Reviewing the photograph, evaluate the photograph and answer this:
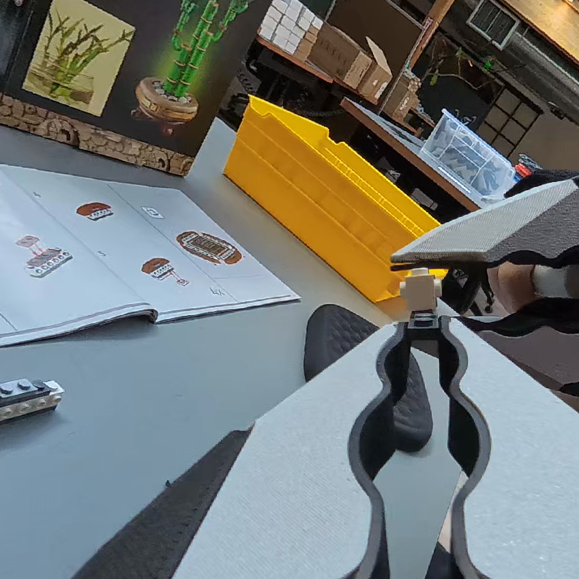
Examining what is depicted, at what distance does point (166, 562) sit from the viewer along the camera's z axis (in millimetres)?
74

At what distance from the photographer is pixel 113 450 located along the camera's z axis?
299 mm

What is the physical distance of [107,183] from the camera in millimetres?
567

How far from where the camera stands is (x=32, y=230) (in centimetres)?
41.2

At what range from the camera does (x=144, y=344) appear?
388mm

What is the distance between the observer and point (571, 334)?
0.550 ft
